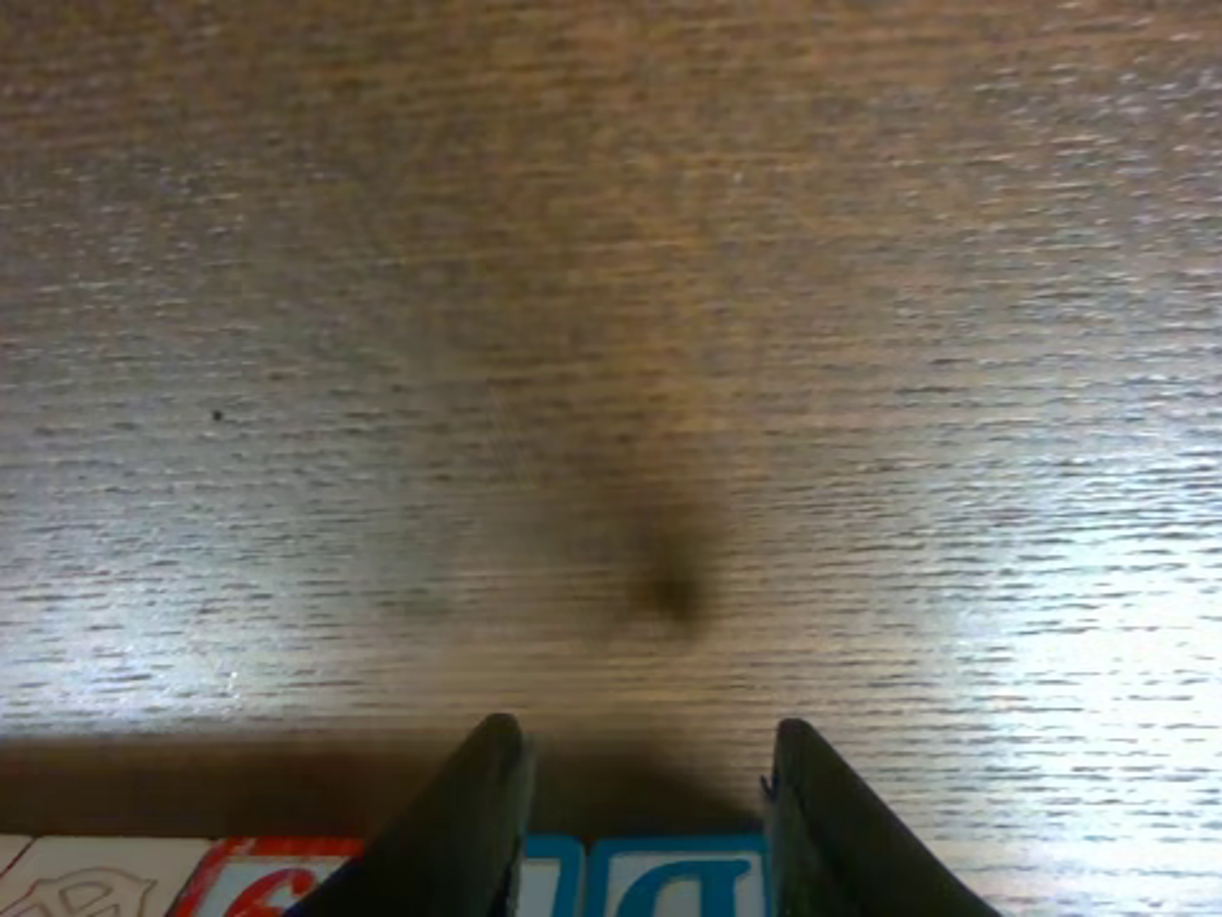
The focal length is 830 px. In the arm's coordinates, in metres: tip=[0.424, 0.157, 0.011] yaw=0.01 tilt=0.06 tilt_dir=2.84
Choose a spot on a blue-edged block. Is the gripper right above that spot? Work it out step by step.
Blue-edged block: at (658, 877)
Where the gripper would land: (649, 662)
Offset right in the picture ≈ 0.002 m
Offset up in the picture ≈ -0.032 m
Picture right, in the arm's axes = (cos(yaw), sin(yaw)) = (cos(0.01), sin(0.01)) = (1.000, 0.010)
Picture up, in the arm's axes = (-sin(yaw), cos(yaw)) = (-0.010, 1.000)
Move = offset right × picture right + offset up × picture up = 0.002 × (1.000, 0.010) + (-0.032) × (-0.010, 1.000) = (0.002, -0.032) m
New position = tip + move = (0.424, 0.157) + (0.002, -0.032) = (0.426, 0.125) m
Distance to move = √(0.002² + (-0.032)²) = 0.032 m
Lined up (within 0.02 m)? 0.032 ≥ 0.02, so no
